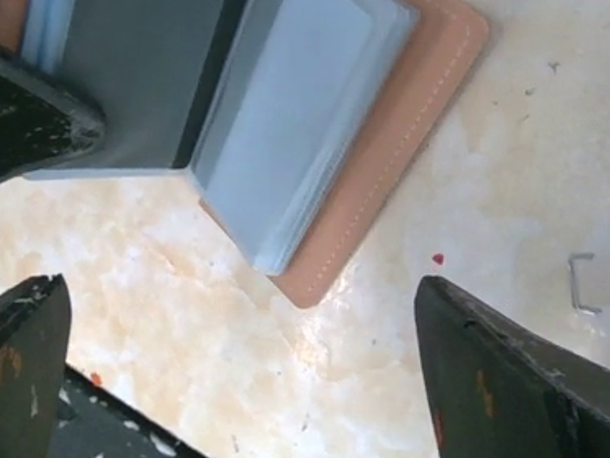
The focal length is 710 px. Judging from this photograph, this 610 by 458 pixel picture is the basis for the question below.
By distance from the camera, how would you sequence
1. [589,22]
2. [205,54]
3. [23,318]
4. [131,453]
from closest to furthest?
[23,318]
[589,22]
[205,54]
[131,453]

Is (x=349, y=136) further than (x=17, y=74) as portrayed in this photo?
Yes

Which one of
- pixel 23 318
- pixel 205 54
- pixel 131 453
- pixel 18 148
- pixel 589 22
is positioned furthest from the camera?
pixel 131 453

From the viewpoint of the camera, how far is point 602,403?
0.087 metres

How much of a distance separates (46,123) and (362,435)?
13.4cm

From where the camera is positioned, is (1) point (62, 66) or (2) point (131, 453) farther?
(2) point (131, 453)

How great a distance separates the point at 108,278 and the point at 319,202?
0.378ft

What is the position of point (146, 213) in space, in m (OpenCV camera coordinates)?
(-0.062, -0.006, 0.272)

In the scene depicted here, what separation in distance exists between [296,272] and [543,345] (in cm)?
12.6

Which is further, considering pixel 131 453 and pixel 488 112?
pixel 131 453

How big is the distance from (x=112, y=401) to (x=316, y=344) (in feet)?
0.355

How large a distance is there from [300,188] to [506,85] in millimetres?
65

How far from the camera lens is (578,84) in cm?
18.0

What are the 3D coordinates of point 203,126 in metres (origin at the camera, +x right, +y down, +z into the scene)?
(-0.035, -0.035, 0.241)

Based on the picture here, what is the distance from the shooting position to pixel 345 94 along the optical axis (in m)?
0.197

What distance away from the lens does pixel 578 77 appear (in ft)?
0.591

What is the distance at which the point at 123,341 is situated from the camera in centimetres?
28.4

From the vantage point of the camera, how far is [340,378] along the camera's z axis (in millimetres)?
226

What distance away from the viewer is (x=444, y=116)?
0.197 metres

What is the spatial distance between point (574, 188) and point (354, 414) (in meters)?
0.095

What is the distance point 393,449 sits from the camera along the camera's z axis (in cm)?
21.7

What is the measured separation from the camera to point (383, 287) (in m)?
0.216

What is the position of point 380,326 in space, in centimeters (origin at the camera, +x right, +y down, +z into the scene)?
(2.2, 2.9, 21.7)
